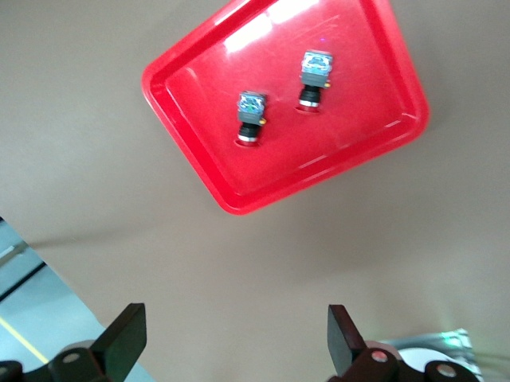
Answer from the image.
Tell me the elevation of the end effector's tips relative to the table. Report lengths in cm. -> I'd estimate 33.9cm.
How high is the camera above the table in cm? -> The camera is at 45.3cm.
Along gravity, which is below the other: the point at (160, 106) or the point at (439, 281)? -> The point at (439, 281) is lower.
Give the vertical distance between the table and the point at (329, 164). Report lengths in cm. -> It's 1.8cm up.
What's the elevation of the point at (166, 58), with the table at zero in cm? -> Its height is 2.7cm.
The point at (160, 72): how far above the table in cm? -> It's 2.5cm up.
